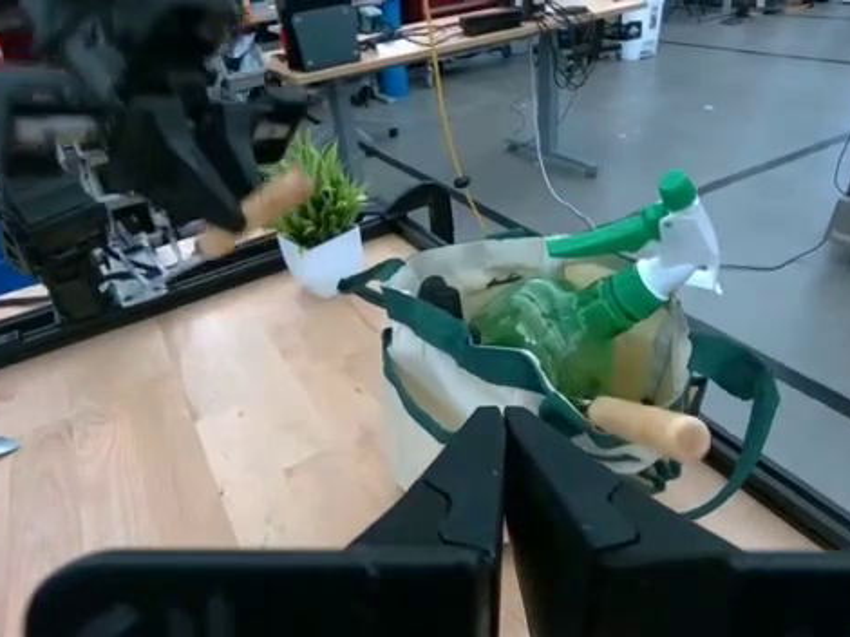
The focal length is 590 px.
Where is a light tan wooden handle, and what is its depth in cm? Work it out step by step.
Location: (621, 413)
Endpoints: (588, 410), (710, 445)
Apparent size = √((710 - 588)² + (445 - 410)²) = 127 px
Actual size ≈ 6.0 cm
Distance = focal length · actual size / apparent size = 590 · 6.0 / 127 = 27.9 cm
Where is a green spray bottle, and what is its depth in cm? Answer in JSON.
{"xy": [548, 317], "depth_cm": 33.9}
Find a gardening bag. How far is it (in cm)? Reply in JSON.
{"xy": [451, 373], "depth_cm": 32.7}
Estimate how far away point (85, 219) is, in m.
0.580
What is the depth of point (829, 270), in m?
2.116
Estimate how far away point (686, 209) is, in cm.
27.3
